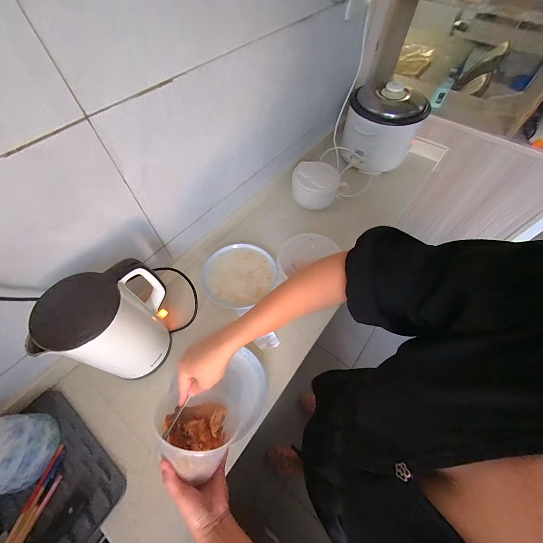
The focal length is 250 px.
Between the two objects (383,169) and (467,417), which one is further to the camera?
(383,169)

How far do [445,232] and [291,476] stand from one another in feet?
4.14

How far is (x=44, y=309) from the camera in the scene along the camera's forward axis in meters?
0.40

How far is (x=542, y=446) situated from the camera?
6.20 inches

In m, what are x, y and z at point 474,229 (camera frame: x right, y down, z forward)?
(0.833, -0.174, 1.033)

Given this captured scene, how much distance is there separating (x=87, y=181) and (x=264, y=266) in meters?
0.41

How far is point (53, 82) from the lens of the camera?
31.1 cm

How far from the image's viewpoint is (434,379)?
22.9 centimetres

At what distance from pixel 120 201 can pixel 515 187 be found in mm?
1224

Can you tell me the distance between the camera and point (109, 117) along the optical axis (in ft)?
1.25

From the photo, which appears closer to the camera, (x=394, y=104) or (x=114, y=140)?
(x=114, y=140)

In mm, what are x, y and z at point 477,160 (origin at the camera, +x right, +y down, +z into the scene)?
(740, -398, 903)

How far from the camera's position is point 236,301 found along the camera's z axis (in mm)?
635

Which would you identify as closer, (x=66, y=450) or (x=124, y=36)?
(x=124, y=36)

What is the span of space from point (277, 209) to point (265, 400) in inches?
22.57

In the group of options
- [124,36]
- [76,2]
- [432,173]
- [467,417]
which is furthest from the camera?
[432,173]

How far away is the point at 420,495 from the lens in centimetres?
19.8

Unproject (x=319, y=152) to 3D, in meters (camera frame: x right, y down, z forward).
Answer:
(0.183, -0.450, 0.951)

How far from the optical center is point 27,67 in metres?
0.29

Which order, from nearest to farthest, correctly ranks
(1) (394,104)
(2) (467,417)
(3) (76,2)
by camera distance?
1. (2) (467,417)
2. (3) (76,2)
3. (1) (394,104)

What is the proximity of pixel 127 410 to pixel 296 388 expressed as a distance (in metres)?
0.91

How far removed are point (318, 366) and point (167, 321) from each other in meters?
0.90

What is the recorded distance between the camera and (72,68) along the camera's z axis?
321mm
